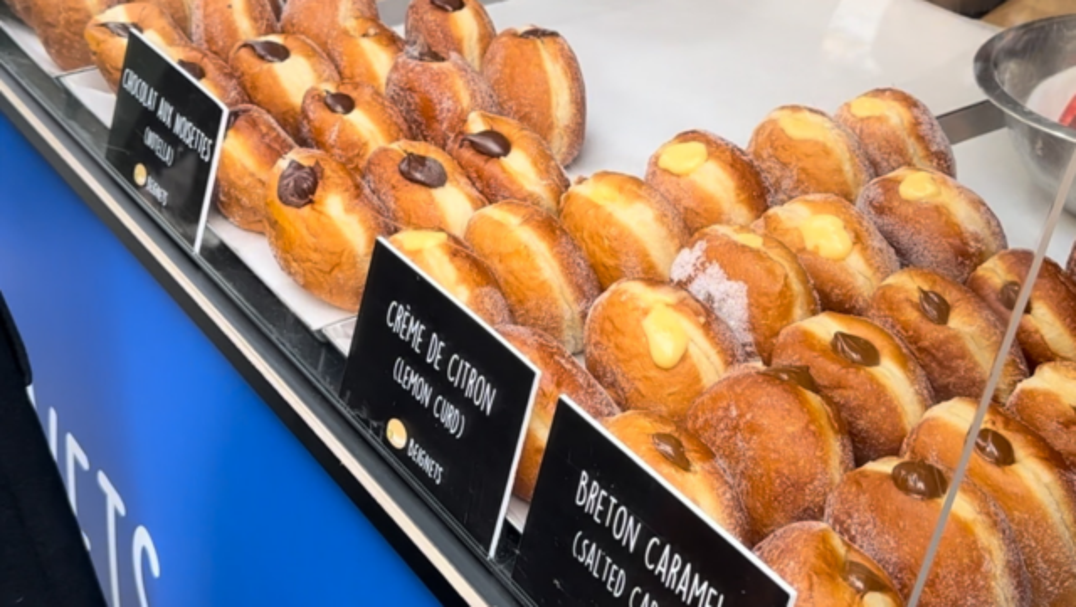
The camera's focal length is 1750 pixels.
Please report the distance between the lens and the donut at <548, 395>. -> 93.2 centimeters
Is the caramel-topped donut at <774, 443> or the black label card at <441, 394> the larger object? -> the black label card
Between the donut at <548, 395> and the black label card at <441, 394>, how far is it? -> 5.9 centimeters
